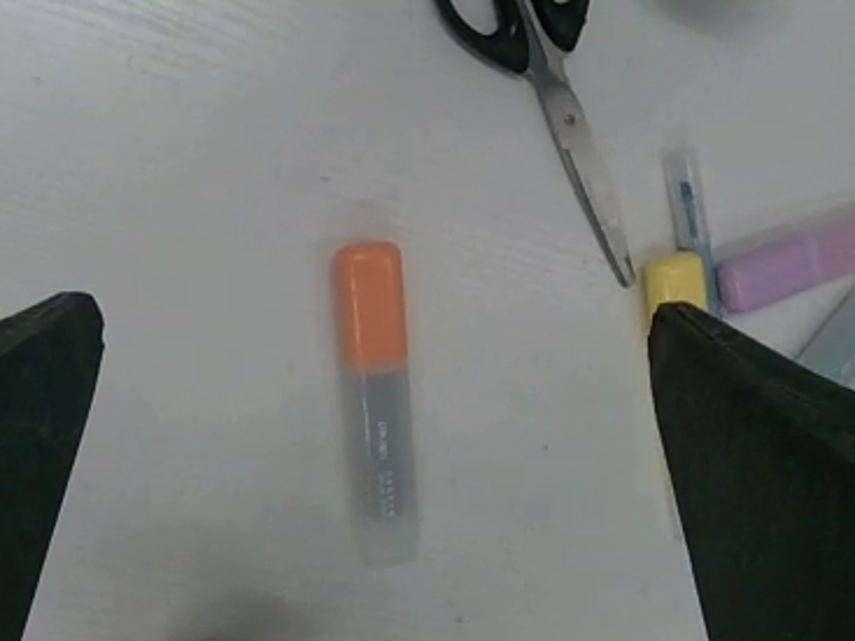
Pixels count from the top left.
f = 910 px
**Suppose a toy car drives from the pink marker at pixel (828, 245) straight to the photo's left side. Does it have to cross the middle of the photo?**
Yes.

**Would a rightward swipe starting at the yellow marker at pixel (674, 278), as seen by the camera, head toward the pink marker at pixel (828, 245)?**
Yes.

